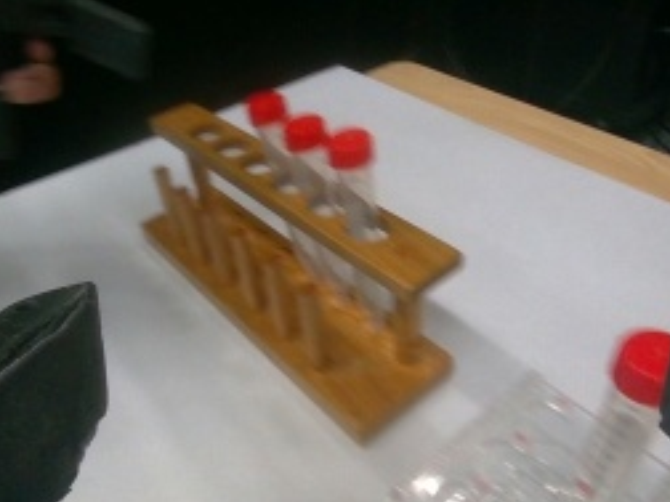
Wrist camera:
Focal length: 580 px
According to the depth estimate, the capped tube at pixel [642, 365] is 6 in from the camera.
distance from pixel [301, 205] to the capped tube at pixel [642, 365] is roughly 7 in
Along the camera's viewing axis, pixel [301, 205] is 12 in out.
